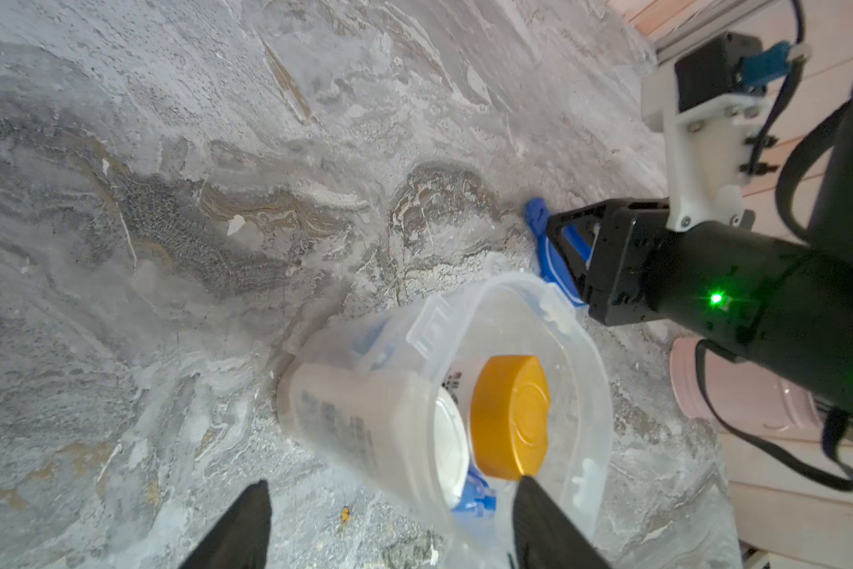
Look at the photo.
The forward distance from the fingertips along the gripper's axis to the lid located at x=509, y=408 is 3.8 centimetres.
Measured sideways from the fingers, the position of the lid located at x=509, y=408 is 4.1 centimetres to the right.
